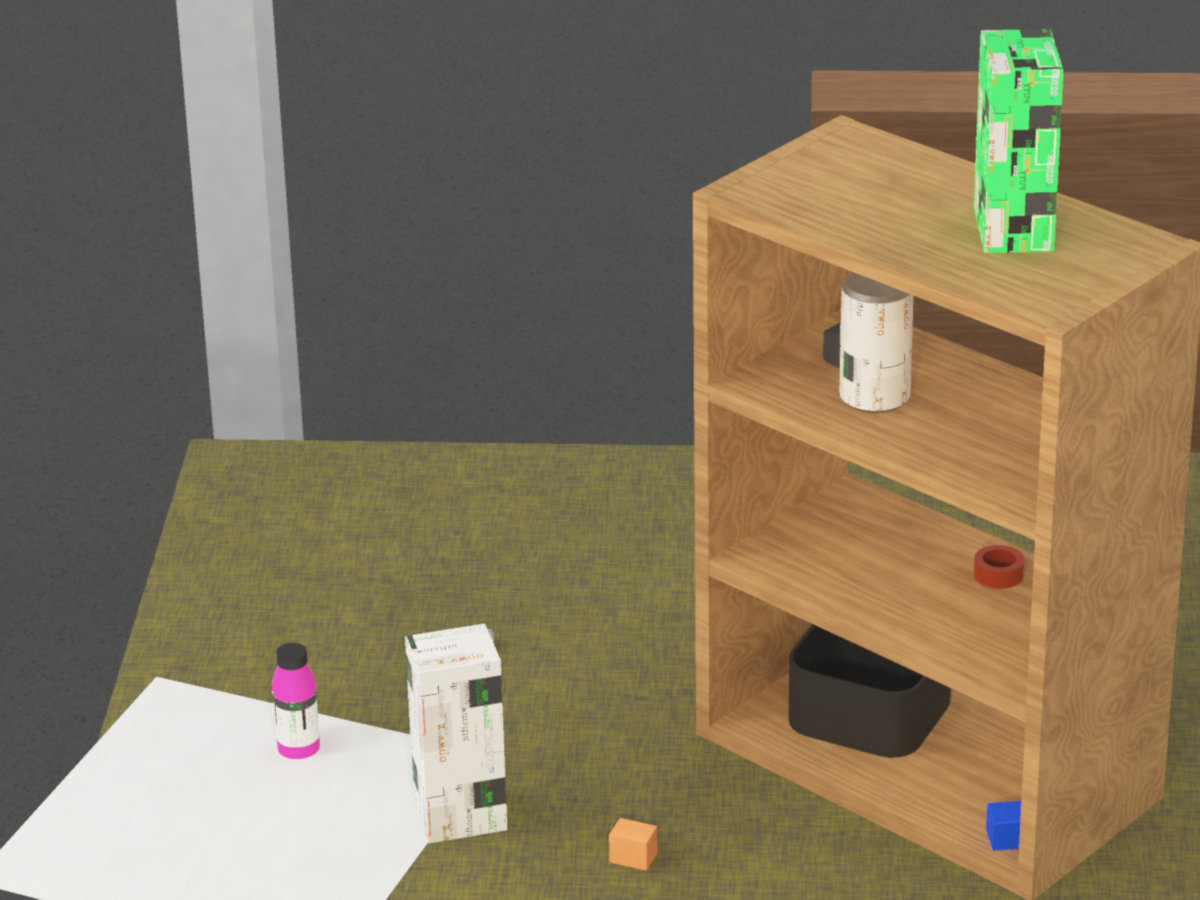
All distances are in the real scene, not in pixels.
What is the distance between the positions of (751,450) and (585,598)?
0.411 meters

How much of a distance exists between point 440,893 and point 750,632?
428 mm

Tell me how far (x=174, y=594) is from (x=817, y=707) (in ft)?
2.424

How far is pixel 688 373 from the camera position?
5.684 m

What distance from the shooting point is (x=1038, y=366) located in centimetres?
502.5

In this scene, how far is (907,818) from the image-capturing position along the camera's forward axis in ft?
11.187

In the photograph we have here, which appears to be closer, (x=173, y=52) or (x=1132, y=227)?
(x=1132, y=227)

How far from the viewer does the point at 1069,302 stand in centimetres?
306.4

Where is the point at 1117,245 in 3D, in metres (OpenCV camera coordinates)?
(0.458, -0.181, 3.153)

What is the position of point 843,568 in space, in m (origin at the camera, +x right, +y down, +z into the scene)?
(0.235, 0.114, 3.430)

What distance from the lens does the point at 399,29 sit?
6.856 meters

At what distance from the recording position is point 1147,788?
134.92 inches

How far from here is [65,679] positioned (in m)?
4.974

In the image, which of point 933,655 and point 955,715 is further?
point 955,715

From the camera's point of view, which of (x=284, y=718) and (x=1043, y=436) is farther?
(x=284, y=718)

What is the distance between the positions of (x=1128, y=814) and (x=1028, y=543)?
1.674 ft

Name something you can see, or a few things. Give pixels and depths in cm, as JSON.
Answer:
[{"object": "block", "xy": [1003, 825], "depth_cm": 334.8}, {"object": "box", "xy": [1018, 140], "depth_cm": 308.8}]

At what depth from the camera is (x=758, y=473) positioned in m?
3.461
